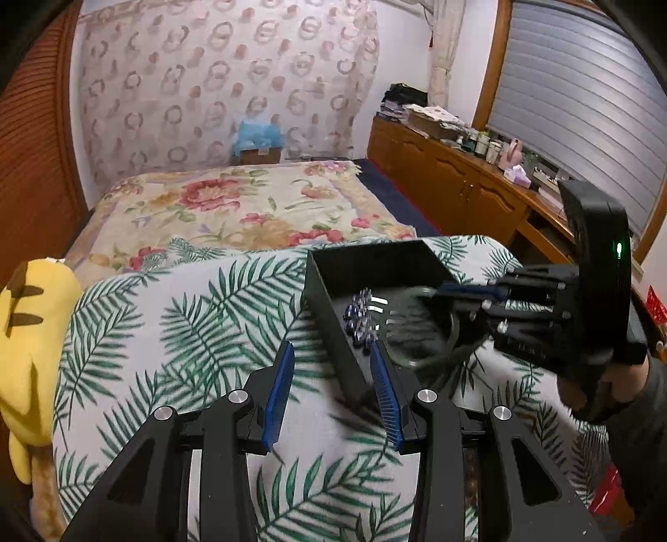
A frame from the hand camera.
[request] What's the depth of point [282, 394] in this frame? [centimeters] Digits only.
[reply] 9.1
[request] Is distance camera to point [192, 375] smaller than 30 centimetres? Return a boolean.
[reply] True
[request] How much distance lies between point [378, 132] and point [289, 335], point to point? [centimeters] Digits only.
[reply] 216.1
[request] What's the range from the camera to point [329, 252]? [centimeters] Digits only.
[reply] 22.6
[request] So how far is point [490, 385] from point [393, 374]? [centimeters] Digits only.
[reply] 19.1
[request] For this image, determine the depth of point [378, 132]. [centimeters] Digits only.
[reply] 187.8
